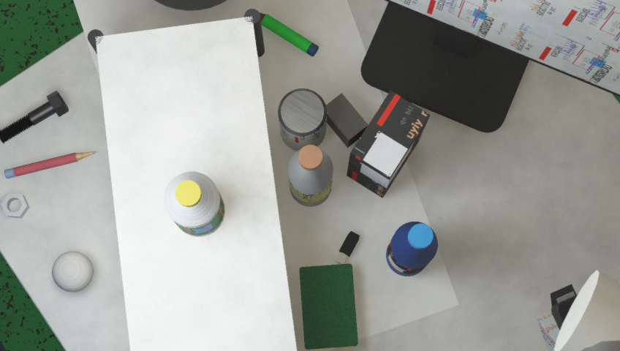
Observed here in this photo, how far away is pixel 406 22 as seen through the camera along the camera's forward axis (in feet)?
6.071

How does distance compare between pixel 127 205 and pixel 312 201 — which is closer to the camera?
pixel 127 205

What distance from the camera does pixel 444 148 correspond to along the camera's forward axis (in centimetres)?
183.0

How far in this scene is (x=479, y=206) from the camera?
1816 millimetres

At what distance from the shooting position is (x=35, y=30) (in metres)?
2.601

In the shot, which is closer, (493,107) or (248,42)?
(248,42)

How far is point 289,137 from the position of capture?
1745 mm

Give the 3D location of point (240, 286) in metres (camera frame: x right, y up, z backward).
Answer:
(-0.088, -0.141, -1.626)

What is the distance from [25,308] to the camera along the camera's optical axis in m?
2.507

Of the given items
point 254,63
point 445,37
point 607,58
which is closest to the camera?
point 607,58

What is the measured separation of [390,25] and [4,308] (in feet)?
3.557

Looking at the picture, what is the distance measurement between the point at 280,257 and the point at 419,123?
9.82 inches

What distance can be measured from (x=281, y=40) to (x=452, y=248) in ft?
1.277

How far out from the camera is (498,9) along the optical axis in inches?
61.60

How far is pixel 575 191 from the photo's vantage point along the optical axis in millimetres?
1820

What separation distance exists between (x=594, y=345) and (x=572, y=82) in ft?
2.030

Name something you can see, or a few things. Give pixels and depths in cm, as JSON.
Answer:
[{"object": "sponge", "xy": [328, 306], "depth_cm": 175.9}, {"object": "ball", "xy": [72, 271], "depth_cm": 174.5}]

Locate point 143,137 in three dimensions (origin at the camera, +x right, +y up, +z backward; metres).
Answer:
(-0.216, 0.050, -1.658)
